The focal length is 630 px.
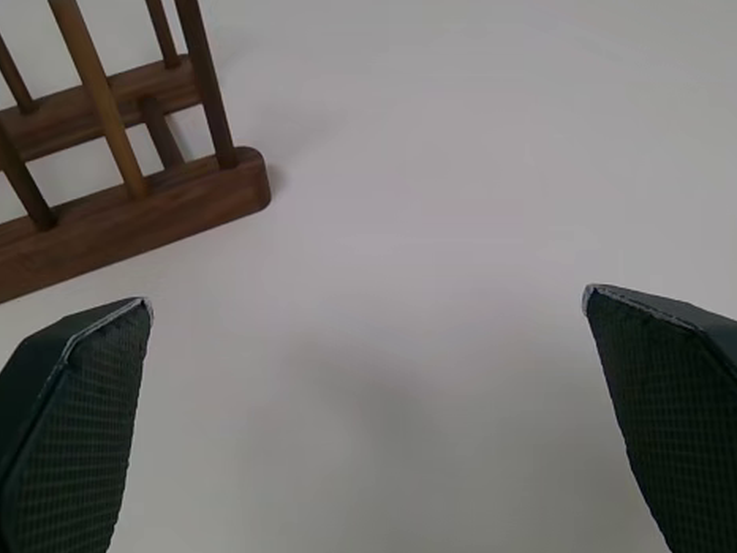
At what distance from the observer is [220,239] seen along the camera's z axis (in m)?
0.26

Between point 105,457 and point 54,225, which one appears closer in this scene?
point 105,457

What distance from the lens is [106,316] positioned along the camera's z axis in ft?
0.28

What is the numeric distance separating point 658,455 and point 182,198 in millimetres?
206

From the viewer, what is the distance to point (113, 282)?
0.798 ft

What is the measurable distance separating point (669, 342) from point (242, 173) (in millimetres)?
200

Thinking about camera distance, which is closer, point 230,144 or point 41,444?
point 41,444

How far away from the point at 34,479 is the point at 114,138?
0.18 meters

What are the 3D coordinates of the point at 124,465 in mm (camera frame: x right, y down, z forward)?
(-34, 27, 85)

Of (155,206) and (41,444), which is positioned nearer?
(41,444)

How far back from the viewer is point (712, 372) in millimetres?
74

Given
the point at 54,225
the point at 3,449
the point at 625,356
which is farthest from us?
the point at 54,225

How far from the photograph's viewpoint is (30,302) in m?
0.24

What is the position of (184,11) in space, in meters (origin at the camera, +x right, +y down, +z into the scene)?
(-0.063, -0.092, 0.209)

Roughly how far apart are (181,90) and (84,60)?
0.13 metres

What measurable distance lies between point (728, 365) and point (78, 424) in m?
0.07

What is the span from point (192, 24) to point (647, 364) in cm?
18.9

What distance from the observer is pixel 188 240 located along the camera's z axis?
258 millimetres

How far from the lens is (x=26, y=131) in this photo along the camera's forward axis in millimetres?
305

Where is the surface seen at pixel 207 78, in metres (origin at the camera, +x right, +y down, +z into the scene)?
(-0.060, -0.074, 0.228)

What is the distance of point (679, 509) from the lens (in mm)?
81

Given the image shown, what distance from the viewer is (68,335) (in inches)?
2.91

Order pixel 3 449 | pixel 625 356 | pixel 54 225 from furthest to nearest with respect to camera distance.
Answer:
1. pixel 54 225
2. pixel 625 356
3. pixel 3 449
